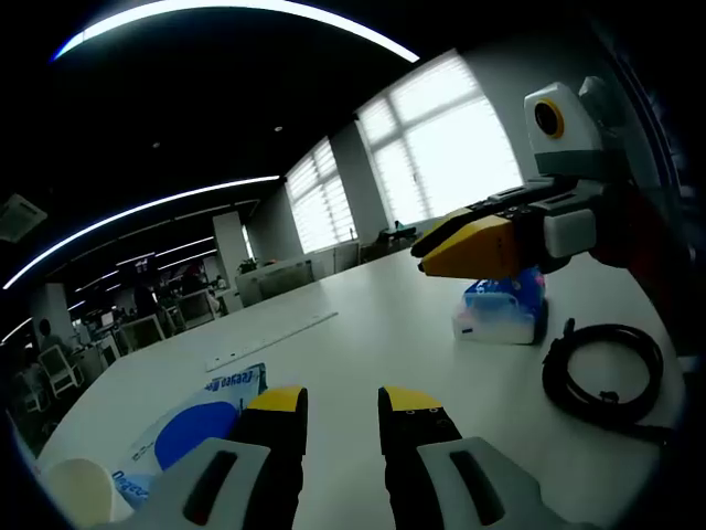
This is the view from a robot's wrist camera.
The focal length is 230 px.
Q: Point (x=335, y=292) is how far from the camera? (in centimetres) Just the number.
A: 73.9
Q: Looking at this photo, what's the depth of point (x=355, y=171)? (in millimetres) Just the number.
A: 2986
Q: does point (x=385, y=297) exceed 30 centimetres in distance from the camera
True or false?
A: True.
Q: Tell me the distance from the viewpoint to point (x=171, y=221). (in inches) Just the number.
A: 148.3
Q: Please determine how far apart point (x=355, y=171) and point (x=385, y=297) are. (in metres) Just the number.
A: 2.887
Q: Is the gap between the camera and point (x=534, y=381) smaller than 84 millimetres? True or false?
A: False.
